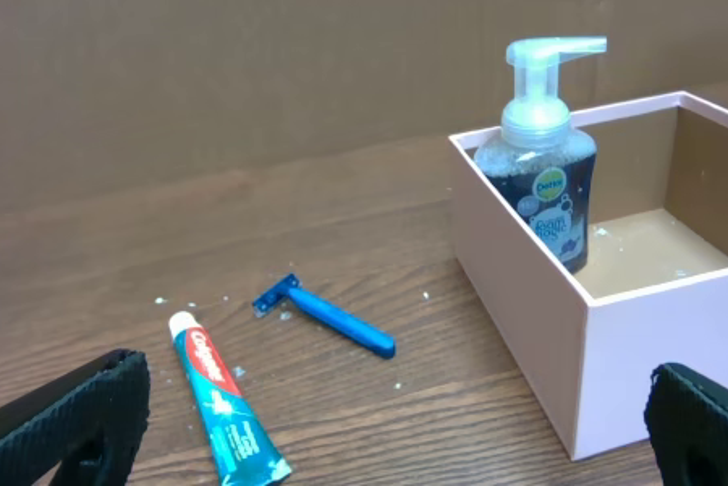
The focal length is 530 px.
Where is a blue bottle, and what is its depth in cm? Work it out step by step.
Position in the image: (534, 161)
Opposite edges: (485, 145), (594, 155)
Size in pixels = √((594 - 485)² + (155 - 145)²) = 109 px
Actual size ≈ 7.0 cm
Distance from the camera = focal length · actual size / size in pixels = 530 · 7.0 / 109 = 34.0 cm
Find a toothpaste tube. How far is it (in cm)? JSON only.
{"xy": [251, 462], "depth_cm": 26.6}
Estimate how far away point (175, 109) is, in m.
0.566
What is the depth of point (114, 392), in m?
0.084
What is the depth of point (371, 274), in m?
0.410
